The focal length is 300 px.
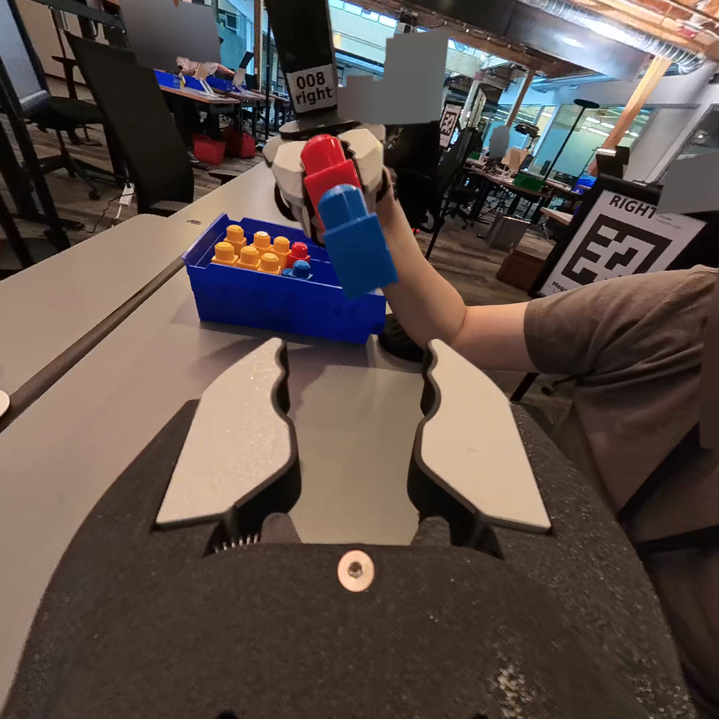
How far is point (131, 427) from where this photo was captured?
1.008 feet

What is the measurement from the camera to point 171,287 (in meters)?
0.509

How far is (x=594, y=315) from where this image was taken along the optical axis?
37.1cm

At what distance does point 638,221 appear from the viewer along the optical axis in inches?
25.22

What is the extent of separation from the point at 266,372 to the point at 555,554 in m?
0.089

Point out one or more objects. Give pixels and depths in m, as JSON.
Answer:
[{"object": "grey table", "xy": [117, 389], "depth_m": 0.336}, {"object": "bigger blue plastic block", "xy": [356, 249], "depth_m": 0.161}, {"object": "blue plastic bin", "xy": [280, 303], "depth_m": 0.444}, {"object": "little blue block", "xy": [300, 269], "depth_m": 0.464}]

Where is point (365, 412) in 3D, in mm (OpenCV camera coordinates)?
(8, 70, 400)

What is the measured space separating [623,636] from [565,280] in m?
0.920

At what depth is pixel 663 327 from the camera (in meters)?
0.324

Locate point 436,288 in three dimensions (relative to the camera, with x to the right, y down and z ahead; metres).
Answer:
(0.111, -0.102, 0.434)

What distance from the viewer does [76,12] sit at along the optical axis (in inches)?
64.64

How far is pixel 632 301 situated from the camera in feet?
1.139

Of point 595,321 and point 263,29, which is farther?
point 263,29

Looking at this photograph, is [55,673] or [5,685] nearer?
[55,673]

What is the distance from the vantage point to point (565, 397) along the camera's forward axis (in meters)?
1.847

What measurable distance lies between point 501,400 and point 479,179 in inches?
219.76

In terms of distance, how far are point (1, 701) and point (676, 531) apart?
521 millimetres

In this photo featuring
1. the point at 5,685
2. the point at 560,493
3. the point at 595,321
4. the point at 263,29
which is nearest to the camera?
the point at 560,493
